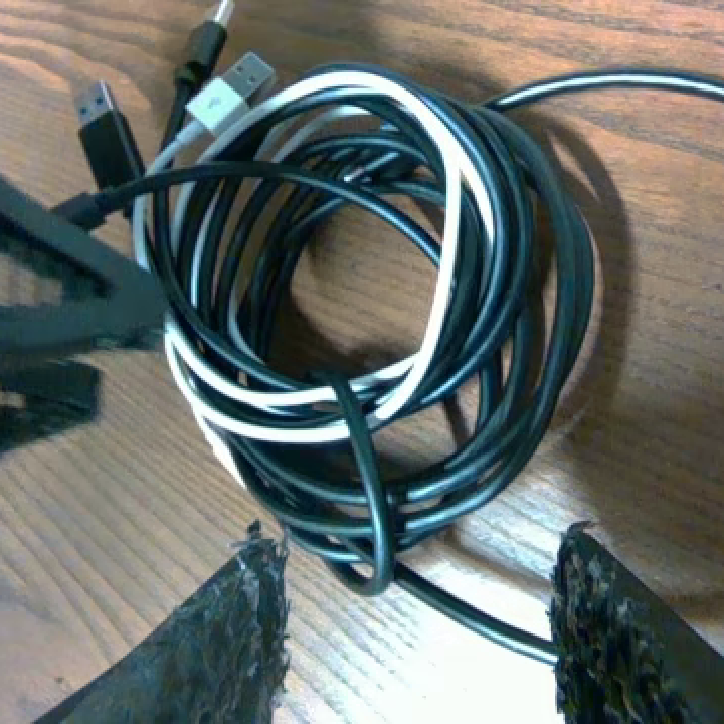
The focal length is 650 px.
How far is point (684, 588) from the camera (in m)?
0.135
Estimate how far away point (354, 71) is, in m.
0.162
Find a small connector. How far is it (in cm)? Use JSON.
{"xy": [218, 107], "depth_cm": 18.4}
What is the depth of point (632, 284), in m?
0.152
